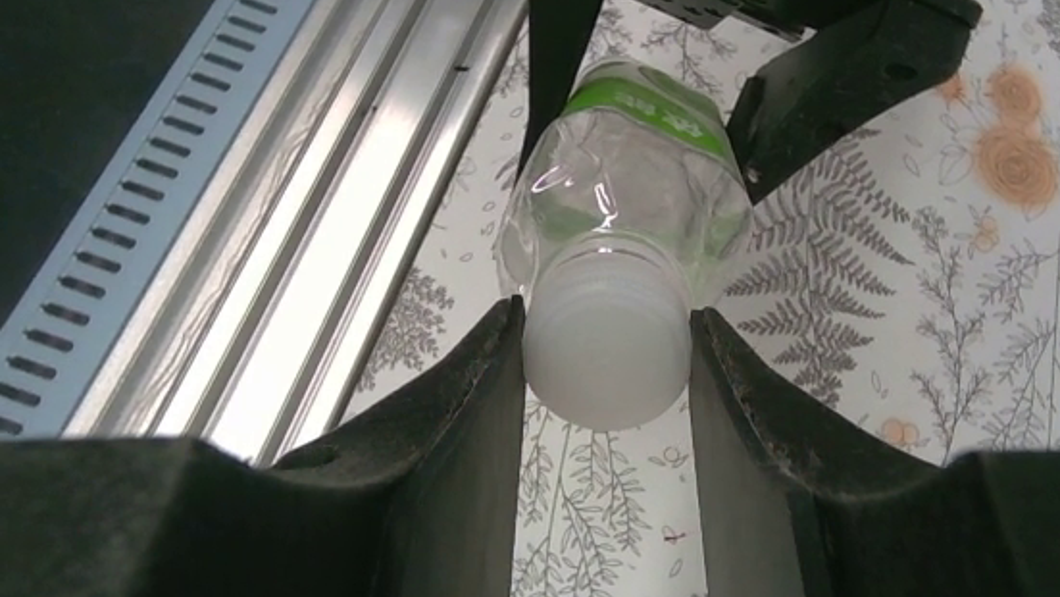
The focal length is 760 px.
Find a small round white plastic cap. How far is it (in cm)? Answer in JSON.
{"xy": [608, 339], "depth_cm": 14.0}
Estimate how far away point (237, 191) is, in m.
0.318
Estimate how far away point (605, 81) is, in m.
0.206
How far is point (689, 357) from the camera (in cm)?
14.5
